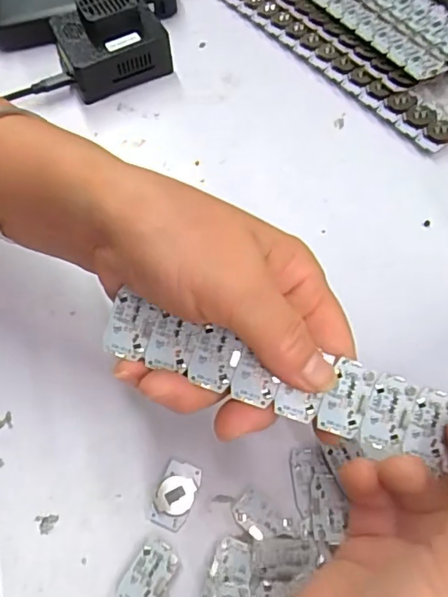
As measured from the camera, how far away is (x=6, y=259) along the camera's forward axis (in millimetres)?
326

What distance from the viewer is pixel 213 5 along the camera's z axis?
0.453 meters

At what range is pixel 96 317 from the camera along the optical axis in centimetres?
29.7

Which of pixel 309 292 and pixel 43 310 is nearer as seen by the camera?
pixel 309 292

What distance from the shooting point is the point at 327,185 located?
1.115ft

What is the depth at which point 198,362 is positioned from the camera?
0.668ft

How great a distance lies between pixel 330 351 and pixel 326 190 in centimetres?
16.3

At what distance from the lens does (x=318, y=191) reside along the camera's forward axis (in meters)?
0.338

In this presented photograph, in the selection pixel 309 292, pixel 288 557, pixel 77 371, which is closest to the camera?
pixel 309 292

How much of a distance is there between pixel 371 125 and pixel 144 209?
24.7 cm

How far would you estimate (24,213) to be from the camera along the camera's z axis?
0.211 metres

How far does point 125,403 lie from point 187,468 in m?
0.048

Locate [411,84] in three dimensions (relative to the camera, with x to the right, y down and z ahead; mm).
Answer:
(135, -154, 368)

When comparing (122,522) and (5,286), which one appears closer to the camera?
(122,522)

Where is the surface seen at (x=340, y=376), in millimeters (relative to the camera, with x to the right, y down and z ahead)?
(46, 31, 206)

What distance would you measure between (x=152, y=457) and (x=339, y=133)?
0.843ft

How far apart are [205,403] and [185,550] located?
0.081 metres

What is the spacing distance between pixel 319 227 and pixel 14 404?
21.0 cm

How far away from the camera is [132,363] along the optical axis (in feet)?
0.662

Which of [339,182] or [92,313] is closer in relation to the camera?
[92,313]

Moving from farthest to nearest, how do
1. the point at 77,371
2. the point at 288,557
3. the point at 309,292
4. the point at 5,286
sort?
the point at 5,286
the point at 77,371
the point at 288,557
the point at 309,292

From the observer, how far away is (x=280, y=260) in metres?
0.191

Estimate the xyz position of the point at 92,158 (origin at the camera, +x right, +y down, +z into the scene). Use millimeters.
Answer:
(-51, -55, 195)
